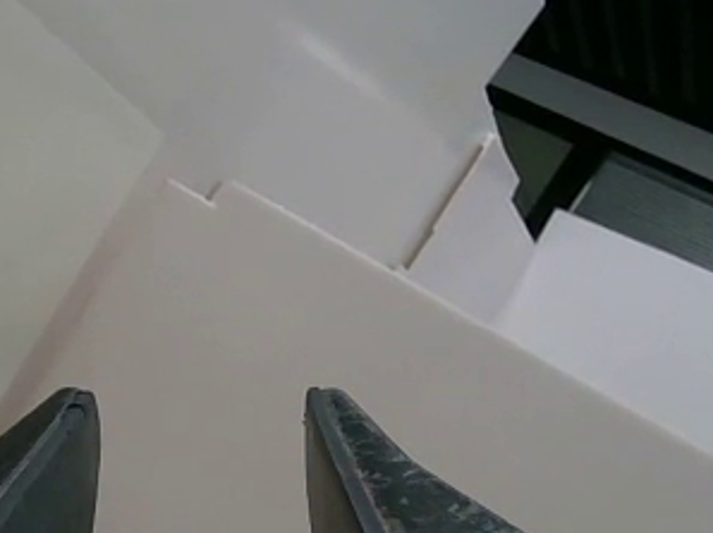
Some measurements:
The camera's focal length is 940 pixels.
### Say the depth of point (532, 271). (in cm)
236.8

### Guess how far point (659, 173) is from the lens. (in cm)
427.2

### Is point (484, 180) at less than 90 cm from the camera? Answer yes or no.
No.

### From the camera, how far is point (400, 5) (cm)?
133.9

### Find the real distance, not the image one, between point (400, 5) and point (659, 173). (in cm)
318.4

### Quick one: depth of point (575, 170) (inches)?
172.7

